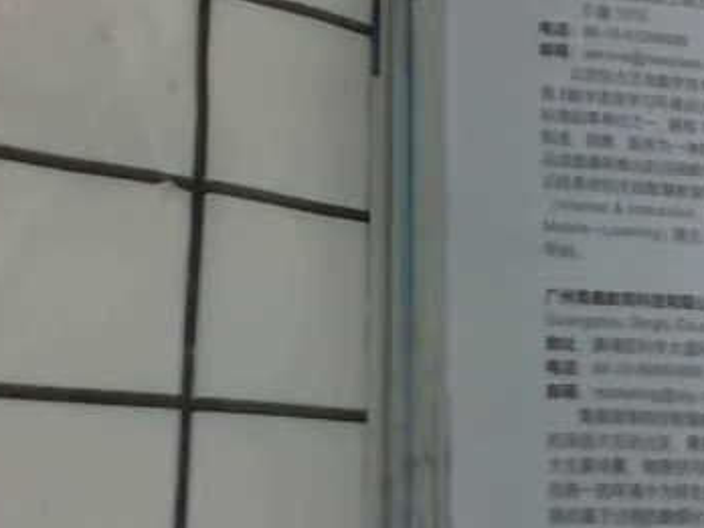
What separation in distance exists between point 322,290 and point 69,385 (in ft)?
0.194

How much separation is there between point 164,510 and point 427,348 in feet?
0.233

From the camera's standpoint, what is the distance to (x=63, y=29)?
241 millimetres

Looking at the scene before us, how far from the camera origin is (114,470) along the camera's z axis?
0.727 feet

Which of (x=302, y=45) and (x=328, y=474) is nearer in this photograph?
(x=328, y=474)

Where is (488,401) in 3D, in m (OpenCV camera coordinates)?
(0.030, 0.031, 0.269)

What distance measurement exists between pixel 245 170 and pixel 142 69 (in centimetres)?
2.9

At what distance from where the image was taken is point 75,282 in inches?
8.97

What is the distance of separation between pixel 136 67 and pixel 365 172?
0.180 feet

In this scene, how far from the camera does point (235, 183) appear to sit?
0.252m

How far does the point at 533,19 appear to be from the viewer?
1.020 ft

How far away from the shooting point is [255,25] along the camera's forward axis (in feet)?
0.872

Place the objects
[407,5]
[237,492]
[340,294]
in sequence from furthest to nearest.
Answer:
[407,5]
[340,294]
[237,492]

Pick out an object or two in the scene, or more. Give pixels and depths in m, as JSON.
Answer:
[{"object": "page", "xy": [686, 225], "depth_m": 0.317}]

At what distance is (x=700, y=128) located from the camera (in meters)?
0.331

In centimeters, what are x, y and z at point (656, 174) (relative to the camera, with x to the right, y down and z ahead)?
(7.9, -2.3, 31.9)

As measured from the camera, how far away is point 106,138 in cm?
23.9

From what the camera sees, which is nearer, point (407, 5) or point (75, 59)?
point (75, 59)
